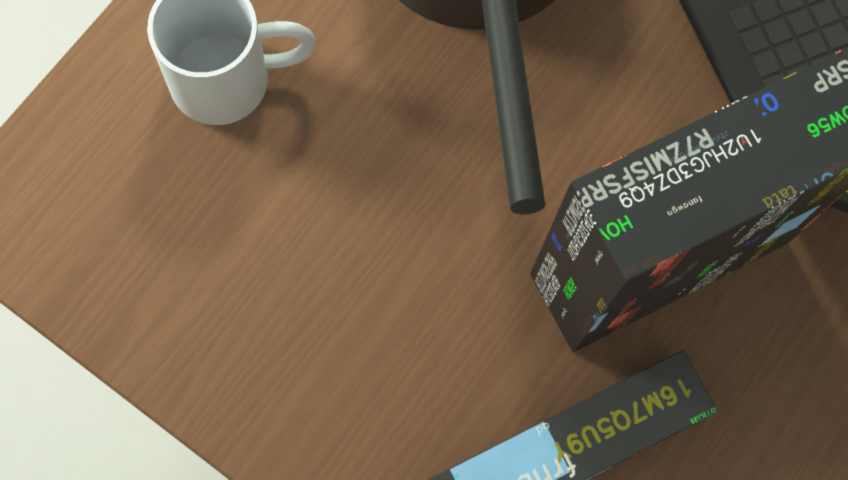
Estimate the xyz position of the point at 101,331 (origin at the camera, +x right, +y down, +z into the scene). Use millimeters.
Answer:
(-218, 62, 933)

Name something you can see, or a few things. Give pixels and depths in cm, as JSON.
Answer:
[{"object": "mug", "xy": [214, 47], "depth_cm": 98.4}]

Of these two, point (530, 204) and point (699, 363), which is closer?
point (530, 204)

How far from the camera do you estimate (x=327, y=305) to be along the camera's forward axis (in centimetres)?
94.2

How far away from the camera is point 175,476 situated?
5.324 feet

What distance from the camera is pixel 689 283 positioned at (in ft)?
2.927

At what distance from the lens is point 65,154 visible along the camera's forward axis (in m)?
0.964

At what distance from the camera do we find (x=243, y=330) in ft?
3.071

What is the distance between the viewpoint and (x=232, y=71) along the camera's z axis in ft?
2.930

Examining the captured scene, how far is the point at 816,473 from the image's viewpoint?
3.028ft

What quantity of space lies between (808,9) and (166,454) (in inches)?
37.64

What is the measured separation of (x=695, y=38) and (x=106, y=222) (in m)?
0.440

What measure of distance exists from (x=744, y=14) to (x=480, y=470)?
382 millimetres

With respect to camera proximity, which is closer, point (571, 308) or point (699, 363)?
point (571, 308)

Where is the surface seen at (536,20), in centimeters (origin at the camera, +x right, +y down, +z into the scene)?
(8.2, -15.9, 100.1)

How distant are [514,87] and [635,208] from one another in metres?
0.160

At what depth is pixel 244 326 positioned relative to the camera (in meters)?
0.937

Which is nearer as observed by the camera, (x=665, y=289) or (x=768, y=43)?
(x=665, y=289)
